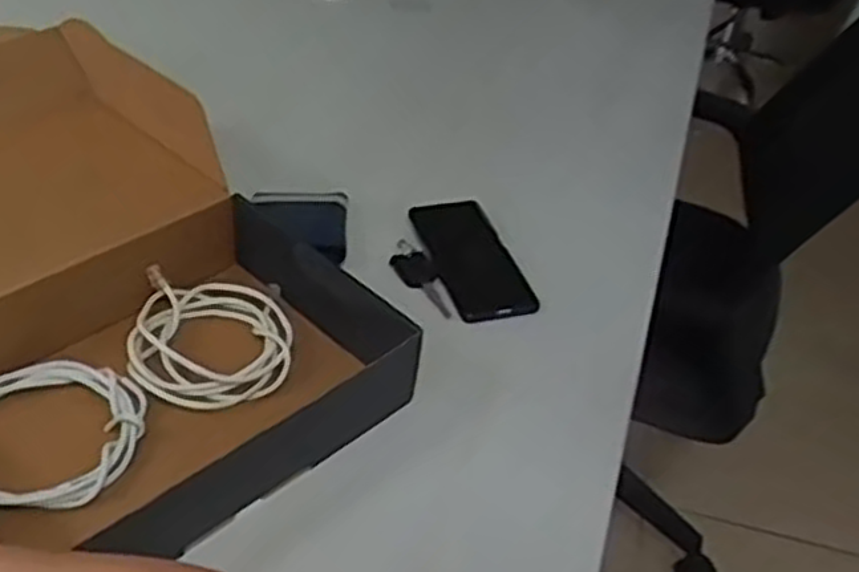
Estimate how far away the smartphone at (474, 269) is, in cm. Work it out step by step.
Opposite edges: (443, 203), (506, 317)
True size across the view ≈ 12.6 cm
Apparent size = √((506 − 443)² + (317 − 203)²) = 130 px
Focal length ≈ 900 px
Depth = focal length × true size ÷ apparent size = 900 × 12.6 ÷ 130 = 87.2 cm
